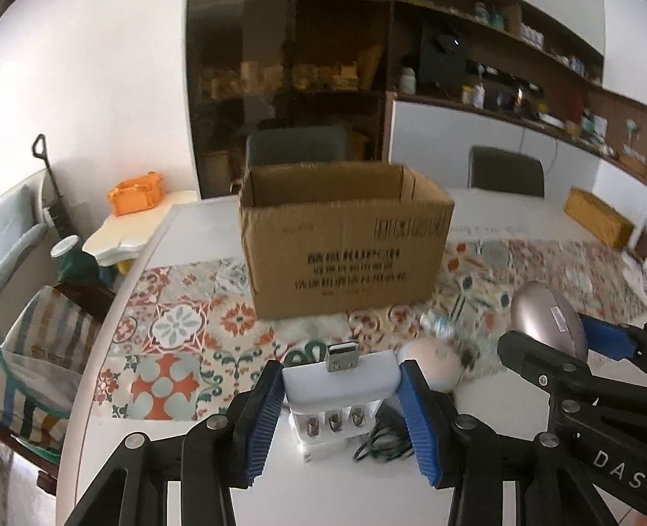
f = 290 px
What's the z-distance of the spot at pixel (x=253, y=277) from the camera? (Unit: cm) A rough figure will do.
I'd say 31 cm.

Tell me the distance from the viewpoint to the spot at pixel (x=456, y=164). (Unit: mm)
About 1183 mm from the camera.

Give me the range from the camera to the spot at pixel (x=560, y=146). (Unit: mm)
1116 mm or so.

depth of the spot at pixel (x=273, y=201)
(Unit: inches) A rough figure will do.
16 in, roughly.

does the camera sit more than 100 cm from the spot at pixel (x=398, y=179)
No

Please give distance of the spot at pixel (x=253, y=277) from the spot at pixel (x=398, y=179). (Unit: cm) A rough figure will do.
26 cm

